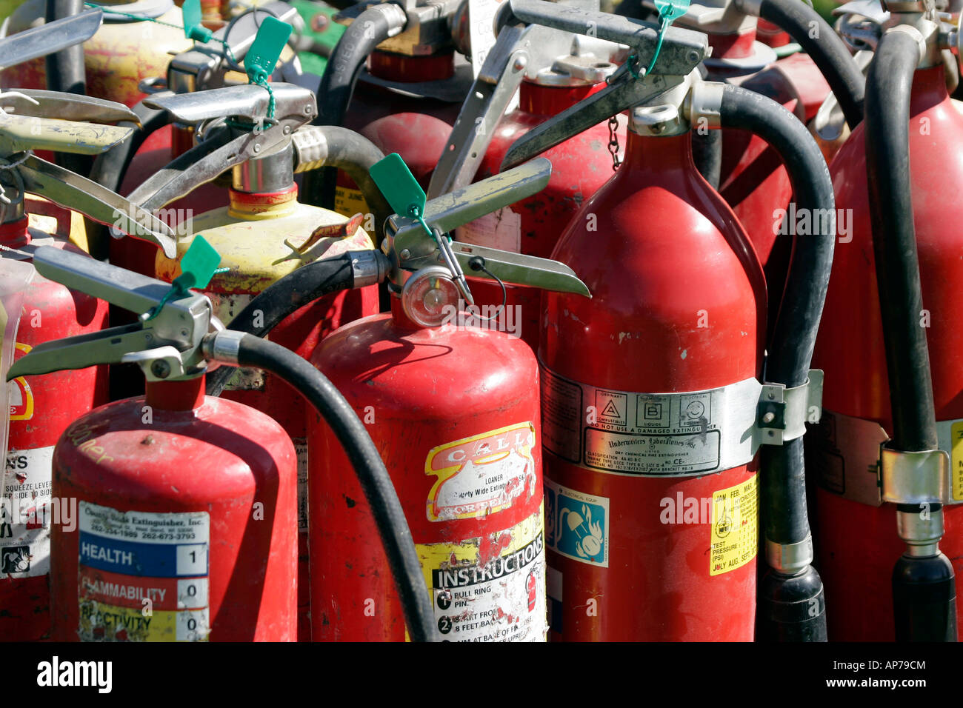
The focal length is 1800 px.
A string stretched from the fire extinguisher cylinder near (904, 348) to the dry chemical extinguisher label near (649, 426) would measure 0.2 m.
